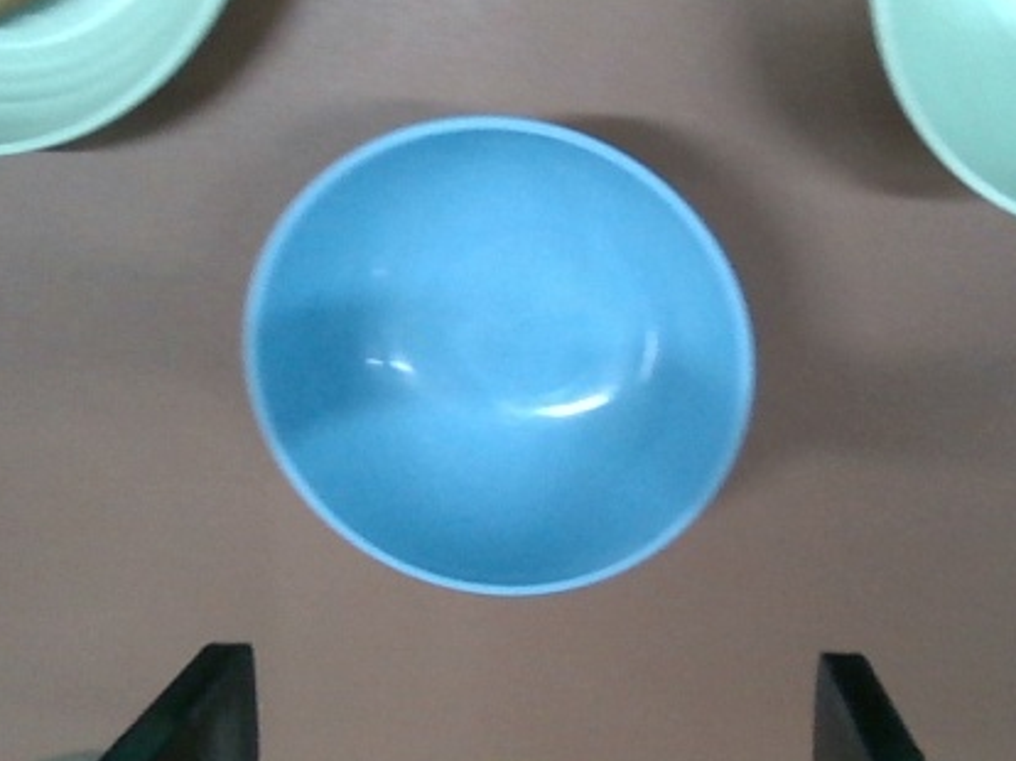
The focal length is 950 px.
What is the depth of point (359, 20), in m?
0.28
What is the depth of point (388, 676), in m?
0.35
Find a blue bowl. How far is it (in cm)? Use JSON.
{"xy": [499, 337], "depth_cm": 30.4}
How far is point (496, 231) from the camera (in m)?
0.29
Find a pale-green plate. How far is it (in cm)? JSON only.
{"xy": [35, 79], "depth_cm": 28.3}
